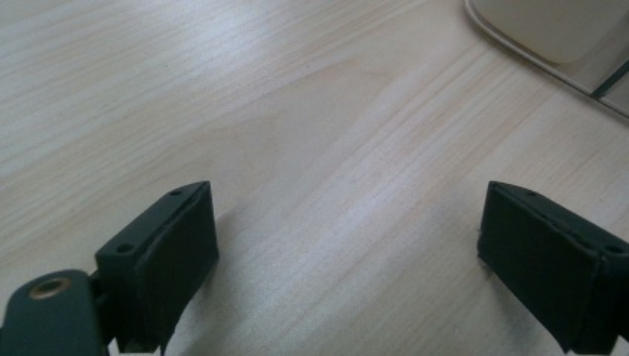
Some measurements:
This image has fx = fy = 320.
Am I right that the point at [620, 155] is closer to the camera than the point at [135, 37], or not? yes
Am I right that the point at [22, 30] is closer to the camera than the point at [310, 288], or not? no
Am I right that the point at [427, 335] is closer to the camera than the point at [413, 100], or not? yes
